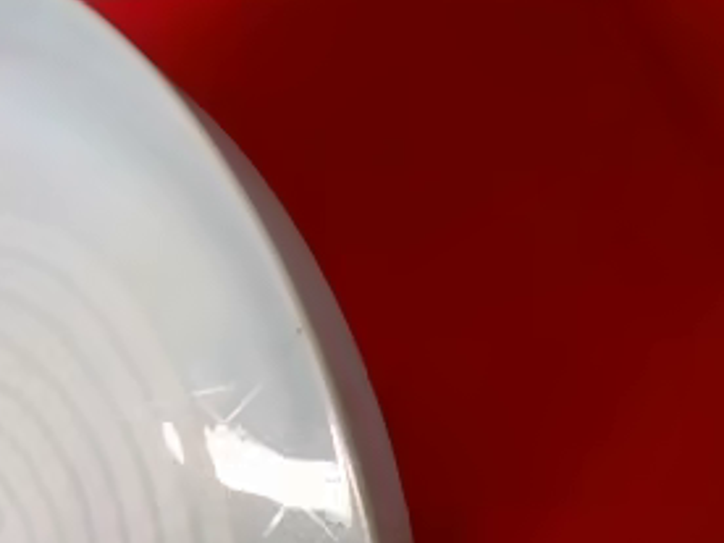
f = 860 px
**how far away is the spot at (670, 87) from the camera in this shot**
Close to 14.1 cm.

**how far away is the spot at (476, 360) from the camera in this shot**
Close to 15.7 cm.

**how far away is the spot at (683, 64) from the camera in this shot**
Close to 14.0 cm.

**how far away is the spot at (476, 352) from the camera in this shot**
Close to 15.7 cm.

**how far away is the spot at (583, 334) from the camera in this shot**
Close to 14.7 cm.

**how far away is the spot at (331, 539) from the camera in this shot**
Close to 9.5 cm.

